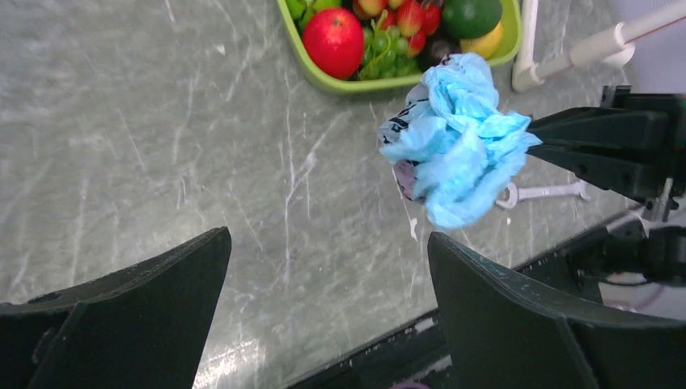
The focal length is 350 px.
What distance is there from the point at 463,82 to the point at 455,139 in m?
0.047

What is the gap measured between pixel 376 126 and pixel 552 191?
0.341 meters

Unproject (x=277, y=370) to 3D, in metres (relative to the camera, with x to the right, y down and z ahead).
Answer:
(-0.081, 0.218, 0.437)

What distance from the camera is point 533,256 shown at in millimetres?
580

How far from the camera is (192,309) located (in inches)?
4.53

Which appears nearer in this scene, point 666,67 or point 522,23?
point 522,23

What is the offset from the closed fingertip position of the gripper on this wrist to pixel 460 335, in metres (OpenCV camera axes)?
(0.043, 0.026, -0.040)

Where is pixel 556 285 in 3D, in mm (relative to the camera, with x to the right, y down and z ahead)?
(362, 150, 584)

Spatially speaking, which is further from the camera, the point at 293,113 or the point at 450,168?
the point at 293,113

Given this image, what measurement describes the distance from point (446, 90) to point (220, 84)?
299mm

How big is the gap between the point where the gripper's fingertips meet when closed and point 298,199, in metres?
0.322

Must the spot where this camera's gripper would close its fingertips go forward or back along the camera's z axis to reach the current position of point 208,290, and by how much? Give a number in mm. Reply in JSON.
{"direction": "back", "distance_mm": 21}

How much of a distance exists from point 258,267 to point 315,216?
98 millimetres

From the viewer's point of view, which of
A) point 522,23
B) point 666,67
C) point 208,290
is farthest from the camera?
point 666,67

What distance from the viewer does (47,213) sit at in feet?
1.240

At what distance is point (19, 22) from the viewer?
0.388m

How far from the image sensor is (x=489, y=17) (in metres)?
0.461

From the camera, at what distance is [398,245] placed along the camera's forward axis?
1.656 ft

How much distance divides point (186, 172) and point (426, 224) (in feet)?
1.113

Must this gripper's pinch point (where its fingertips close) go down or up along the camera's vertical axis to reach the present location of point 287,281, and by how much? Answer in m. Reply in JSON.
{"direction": "down", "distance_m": 0.092}

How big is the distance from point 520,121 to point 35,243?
0.492 meters

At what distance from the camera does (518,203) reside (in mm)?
580

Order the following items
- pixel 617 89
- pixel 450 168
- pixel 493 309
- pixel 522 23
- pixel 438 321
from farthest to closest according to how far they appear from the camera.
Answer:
pixel 522 23
pixel 438 321
pixel 617 89
pixel 450 168
pixel 493 309

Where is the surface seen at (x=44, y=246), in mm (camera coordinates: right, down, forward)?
(-323, 54, 374)

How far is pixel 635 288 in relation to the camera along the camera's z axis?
64.1cm

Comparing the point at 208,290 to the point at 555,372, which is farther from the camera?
the point at 208,290

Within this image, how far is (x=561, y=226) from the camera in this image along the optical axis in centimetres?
60.5
